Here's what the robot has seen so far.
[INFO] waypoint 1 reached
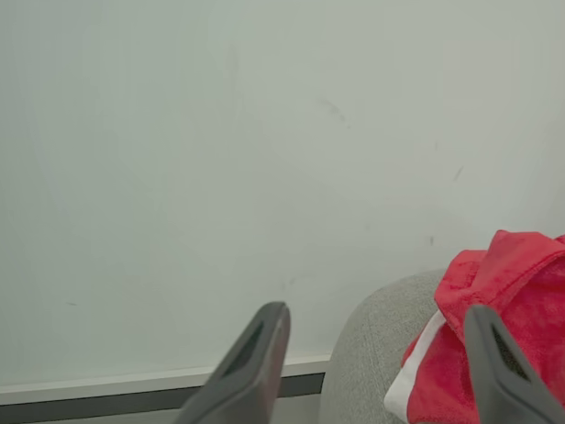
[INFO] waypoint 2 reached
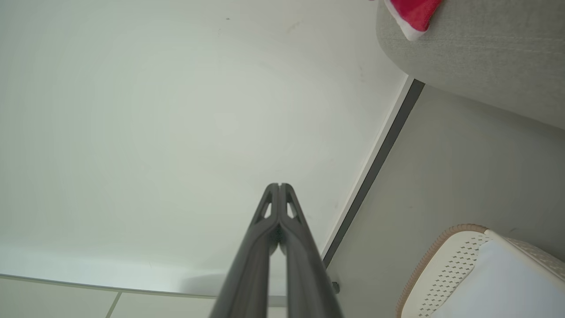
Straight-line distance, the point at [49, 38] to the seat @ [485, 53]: 86.1 centimeters.
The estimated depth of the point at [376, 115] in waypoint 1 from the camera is 54.3 centimeters.
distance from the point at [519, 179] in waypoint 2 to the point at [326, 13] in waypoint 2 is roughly 55.0 centimeters
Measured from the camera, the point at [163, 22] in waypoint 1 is 52.0 centimeters away.
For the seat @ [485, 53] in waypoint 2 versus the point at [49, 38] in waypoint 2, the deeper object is the point at [49, 38] in waypoint 2.
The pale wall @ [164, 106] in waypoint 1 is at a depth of 54.7 centimeters.
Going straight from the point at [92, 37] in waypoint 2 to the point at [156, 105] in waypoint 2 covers 20.5 centimeters.
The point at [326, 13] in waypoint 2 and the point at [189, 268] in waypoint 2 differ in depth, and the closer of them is the point at [326, 13] in waypoint 2.
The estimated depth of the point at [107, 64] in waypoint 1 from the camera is 53.5 centimeters.
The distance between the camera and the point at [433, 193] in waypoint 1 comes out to 57.2 centimeters.
